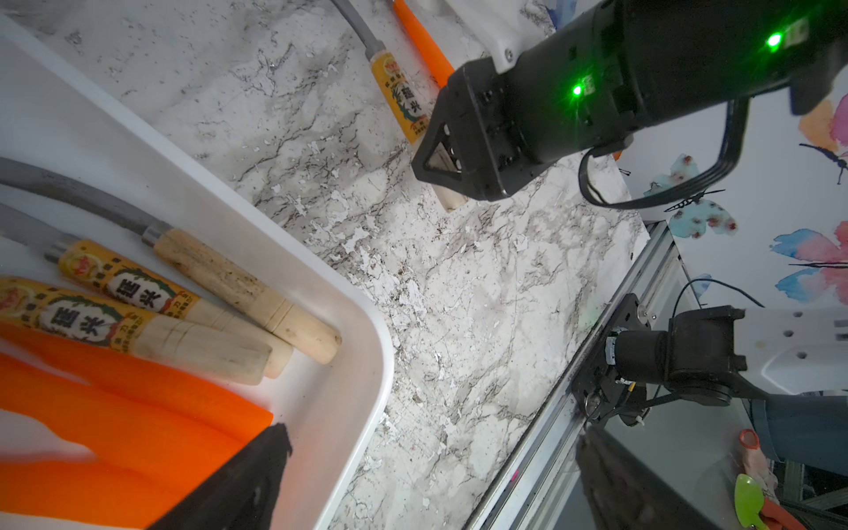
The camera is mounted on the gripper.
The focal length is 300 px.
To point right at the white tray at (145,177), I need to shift 188 millimetres to the left and 50 millimetres up.
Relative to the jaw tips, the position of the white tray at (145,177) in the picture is higher.
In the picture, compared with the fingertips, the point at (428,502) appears lower.
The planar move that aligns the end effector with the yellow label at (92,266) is 186 millimetres to the left and 15 millimetres up.
